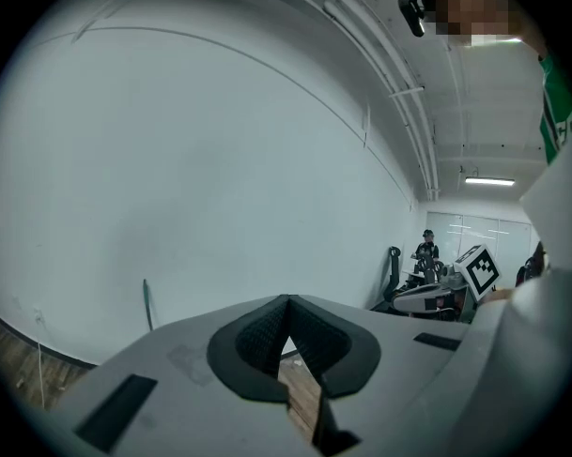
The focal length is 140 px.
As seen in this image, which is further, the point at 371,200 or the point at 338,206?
the point at 371,200

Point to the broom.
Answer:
(146,308)

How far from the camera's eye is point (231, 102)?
1.769 ft

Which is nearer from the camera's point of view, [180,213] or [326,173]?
[180,213]

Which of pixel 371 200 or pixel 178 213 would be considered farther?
pixel 371 200

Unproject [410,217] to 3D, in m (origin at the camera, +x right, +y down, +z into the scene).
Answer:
(2.635, -0.230, 2.425)

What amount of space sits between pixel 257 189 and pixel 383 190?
1548 millimetres

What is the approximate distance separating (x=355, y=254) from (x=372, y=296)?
1.004m

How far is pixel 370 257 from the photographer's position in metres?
1.466

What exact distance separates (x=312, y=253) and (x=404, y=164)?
2.502 meters

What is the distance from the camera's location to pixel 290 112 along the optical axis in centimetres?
71.7

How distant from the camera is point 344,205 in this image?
1.070 metres

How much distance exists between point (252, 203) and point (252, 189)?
70 mm

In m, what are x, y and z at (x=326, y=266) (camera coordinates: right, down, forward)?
(0.309, 0.297, 1.049)

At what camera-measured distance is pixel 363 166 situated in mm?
1173

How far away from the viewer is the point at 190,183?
52.2 cm

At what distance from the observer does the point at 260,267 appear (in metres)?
0.758

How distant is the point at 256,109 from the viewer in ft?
2.008
